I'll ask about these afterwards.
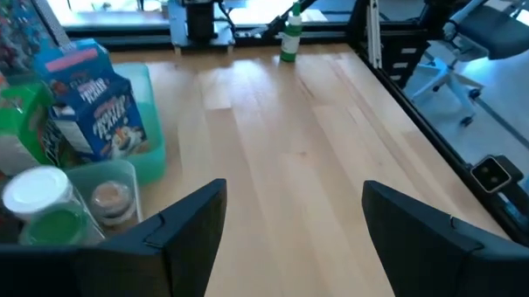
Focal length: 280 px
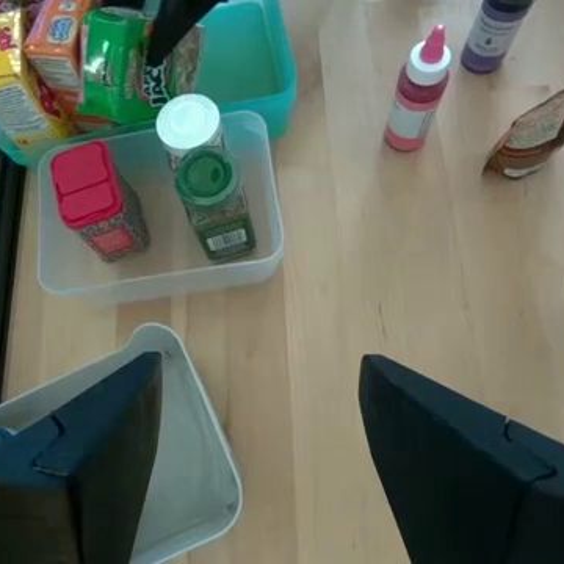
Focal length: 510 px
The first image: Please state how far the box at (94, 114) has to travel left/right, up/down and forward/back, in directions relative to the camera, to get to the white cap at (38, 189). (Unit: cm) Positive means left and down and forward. (1.1, 6.8, -5.9)
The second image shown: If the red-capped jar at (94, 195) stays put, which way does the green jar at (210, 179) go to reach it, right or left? left
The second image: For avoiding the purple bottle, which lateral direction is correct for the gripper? left
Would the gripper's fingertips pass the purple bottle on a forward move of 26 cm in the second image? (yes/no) No
